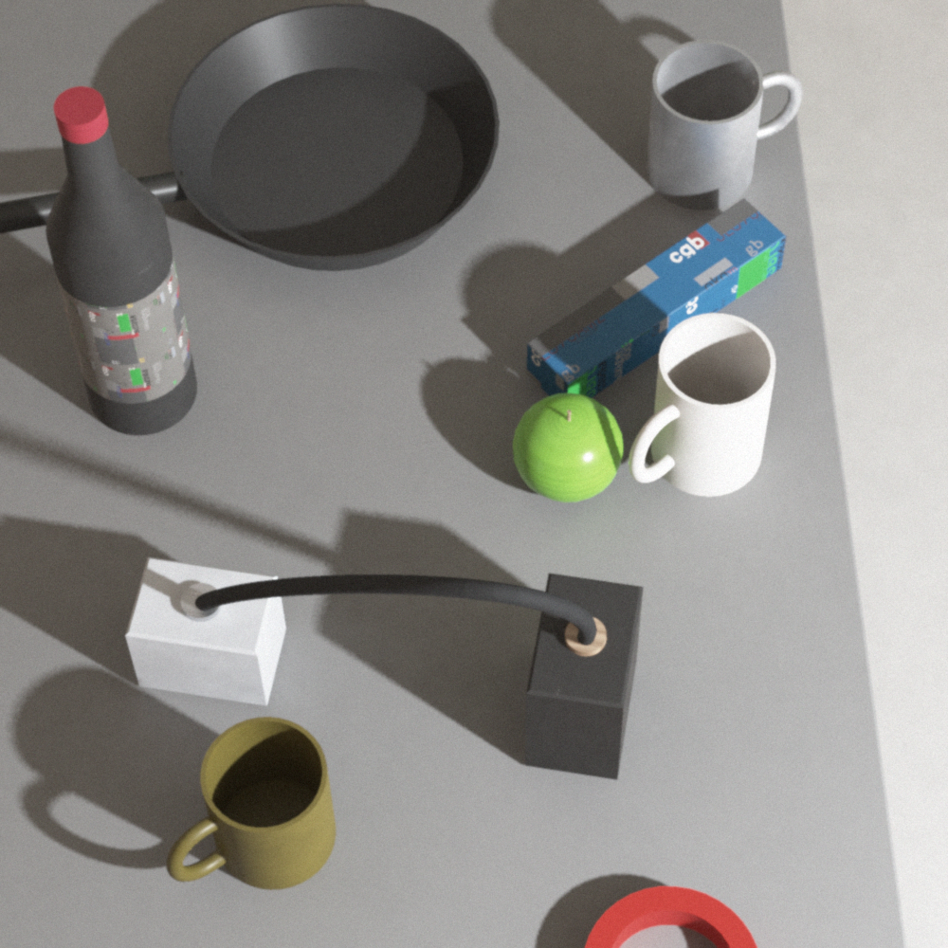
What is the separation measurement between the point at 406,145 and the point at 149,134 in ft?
0.632

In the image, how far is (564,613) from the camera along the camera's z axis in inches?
52.59

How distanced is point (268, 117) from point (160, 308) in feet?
0.977

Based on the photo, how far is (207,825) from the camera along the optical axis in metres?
1.465

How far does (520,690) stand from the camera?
1.595 m

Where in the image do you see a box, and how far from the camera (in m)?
[656, 302], 1.709 m

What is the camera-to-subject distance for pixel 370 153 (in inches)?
71.95

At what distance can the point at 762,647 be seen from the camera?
1.609 m

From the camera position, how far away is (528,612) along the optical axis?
1625 millimetres

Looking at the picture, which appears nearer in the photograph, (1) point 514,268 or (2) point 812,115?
(1) point 514,268

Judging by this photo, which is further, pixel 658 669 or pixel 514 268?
pixel 514 268

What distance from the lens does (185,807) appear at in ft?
5.099

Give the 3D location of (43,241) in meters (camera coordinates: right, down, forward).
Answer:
(-0.312, -0.169, 1.793)

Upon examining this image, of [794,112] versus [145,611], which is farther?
[794,112]

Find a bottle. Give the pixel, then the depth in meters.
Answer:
(118, 279), 1.552 meters

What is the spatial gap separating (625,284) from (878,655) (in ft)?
2.569

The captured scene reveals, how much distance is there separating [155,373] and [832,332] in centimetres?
110.7

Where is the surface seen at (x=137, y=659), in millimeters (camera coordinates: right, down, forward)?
(-212, 117, 1565)

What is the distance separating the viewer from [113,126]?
6.068 ft
